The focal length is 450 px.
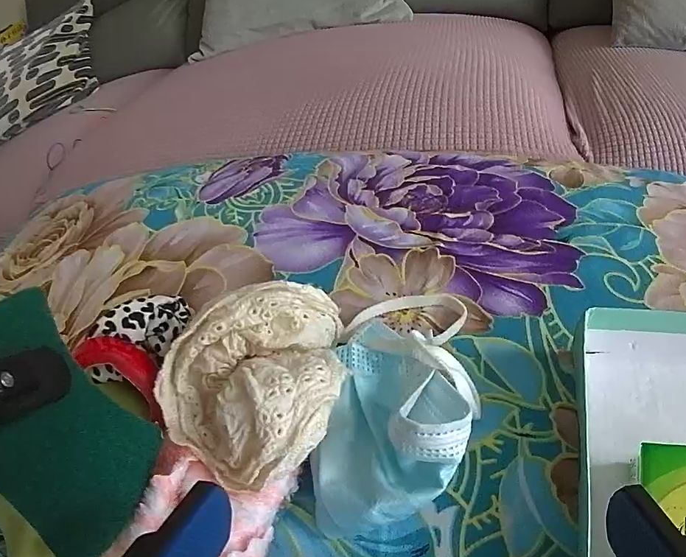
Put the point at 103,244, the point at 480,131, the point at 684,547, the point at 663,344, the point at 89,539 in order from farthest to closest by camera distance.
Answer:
the point at 480,131, the point at 103,244, the point at 663,344, the point at 89,539, the point at 684,547

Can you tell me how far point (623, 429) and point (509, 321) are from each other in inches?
2.95

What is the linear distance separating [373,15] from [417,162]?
46.0cm

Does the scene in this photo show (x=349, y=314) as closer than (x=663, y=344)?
No

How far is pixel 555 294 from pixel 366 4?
2.054 feet

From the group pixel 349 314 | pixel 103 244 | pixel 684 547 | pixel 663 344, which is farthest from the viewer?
pixel 103 244

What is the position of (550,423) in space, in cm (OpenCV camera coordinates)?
(8.5, 5.8, 16.6)

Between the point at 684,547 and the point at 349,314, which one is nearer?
the point at 684,547

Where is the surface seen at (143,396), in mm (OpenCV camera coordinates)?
(-91, 49, 185)

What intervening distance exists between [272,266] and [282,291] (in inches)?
3.63

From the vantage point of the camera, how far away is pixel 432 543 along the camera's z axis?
0.143 meters

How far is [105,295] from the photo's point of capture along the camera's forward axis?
29.2 cm

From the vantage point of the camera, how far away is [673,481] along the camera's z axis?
0.111 meters

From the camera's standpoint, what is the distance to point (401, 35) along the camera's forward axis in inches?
22.65

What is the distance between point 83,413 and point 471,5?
838mm

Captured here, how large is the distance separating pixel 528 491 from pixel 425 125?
0.319 metres

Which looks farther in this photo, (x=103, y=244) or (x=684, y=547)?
(x=103, y=244)

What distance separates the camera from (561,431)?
0.162 m

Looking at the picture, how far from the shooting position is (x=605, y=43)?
1.750 feet

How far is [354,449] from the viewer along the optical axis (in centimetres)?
15.6

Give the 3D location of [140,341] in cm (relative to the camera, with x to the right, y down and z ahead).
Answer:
(-9.2, 2.5, 18.8)

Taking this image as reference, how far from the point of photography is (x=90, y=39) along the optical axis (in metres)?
0.953

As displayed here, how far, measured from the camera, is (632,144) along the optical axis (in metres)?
0.339
